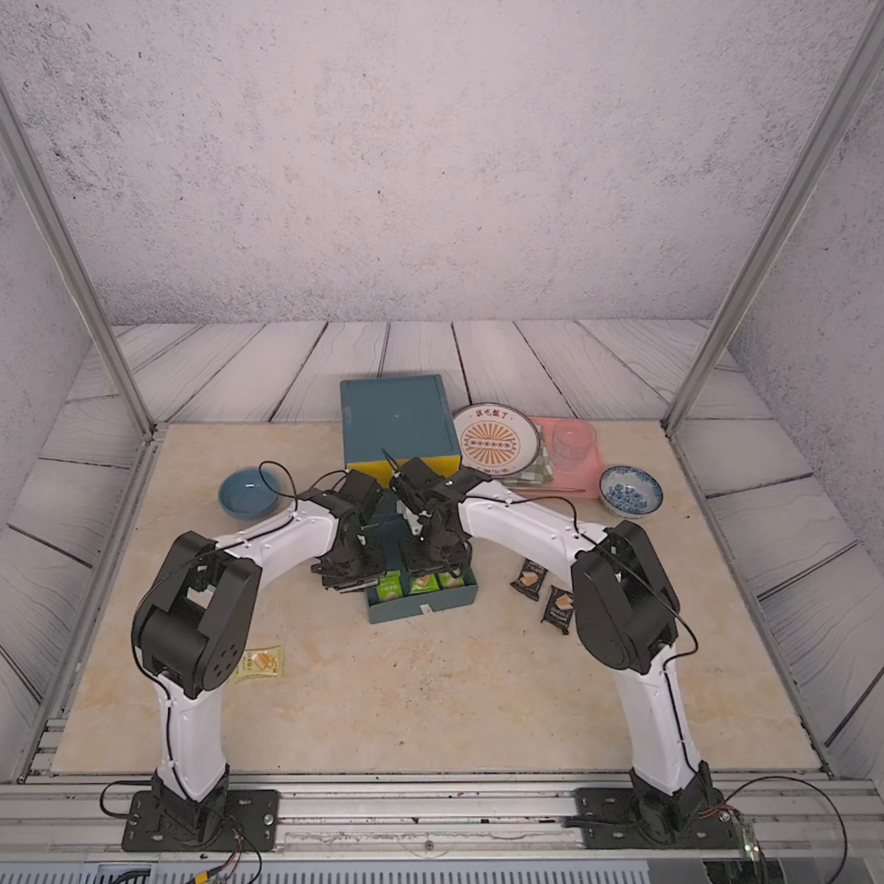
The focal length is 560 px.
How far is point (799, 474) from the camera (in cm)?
90.5
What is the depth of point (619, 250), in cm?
97.5
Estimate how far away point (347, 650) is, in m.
0.91
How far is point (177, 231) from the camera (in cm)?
94.3
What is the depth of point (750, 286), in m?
0.99
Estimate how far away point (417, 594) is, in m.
0.91
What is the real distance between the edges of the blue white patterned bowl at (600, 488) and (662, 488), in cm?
11.2
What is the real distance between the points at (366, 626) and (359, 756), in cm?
19.6
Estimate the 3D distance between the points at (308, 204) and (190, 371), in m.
0.44
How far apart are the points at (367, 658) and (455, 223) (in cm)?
73.5
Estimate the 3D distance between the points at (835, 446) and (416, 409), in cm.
63.4
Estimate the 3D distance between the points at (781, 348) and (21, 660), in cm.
132.3
